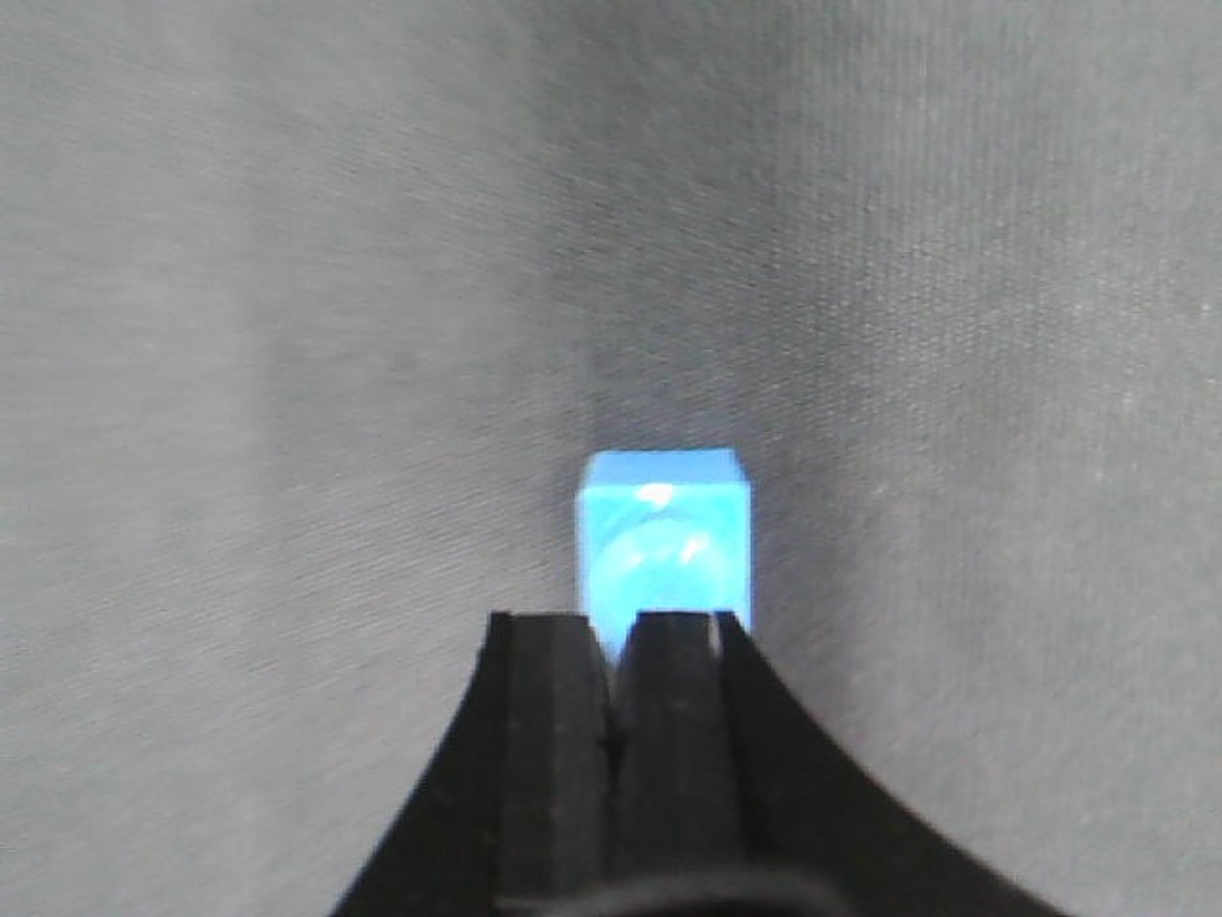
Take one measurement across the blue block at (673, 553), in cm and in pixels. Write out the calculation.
True size ≈ 3.3 cm
Edge pixels: (579, 555), (749, 552)
Apparent size = √((749 − 579)² + (555 − 552)²) = 170 px
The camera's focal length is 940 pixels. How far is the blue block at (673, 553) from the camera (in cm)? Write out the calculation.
Distance from the camera = focal length × true size ÷ apparent size = 940 × 3.3 ÷ 170 = 18.2 cm
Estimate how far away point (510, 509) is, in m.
0.214
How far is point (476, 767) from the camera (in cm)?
8.5
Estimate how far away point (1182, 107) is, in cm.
19.6
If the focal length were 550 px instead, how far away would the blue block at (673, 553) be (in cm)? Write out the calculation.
Distance from the camera = focal length × true size ÷ apparent size = 550 × 3.3 ÷ 170 = 10.7 cm
